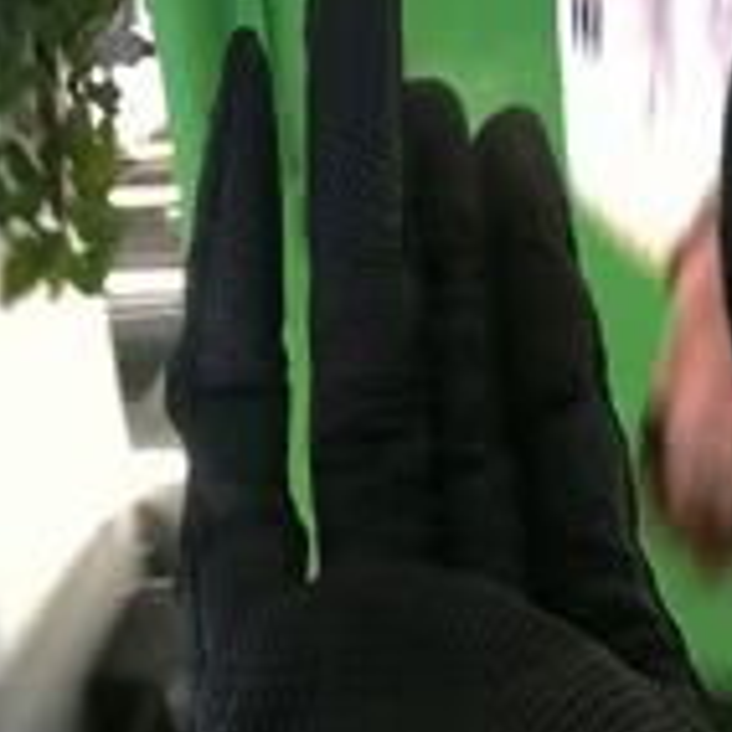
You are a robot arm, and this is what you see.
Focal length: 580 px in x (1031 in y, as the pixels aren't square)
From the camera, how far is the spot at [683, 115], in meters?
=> 0.694m
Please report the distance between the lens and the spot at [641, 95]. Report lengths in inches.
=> 27.5in
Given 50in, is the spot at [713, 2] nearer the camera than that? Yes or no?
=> yes
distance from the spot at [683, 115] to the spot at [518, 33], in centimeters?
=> 49.8cm
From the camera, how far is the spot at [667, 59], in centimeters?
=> 67.5cm
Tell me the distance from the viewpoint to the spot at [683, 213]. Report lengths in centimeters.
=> 74.5cm
